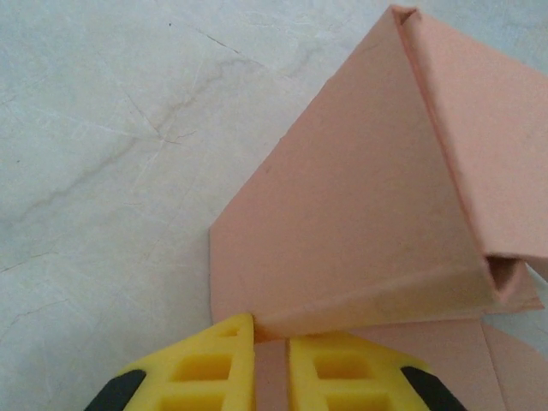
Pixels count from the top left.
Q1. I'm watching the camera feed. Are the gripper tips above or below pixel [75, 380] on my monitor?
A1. Above.

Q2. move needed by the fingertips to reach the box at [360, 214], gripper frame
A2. Right 0.5 in, up 1.9 in, back 0.8 in.

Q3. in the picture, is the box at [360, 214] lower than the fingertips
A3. No.

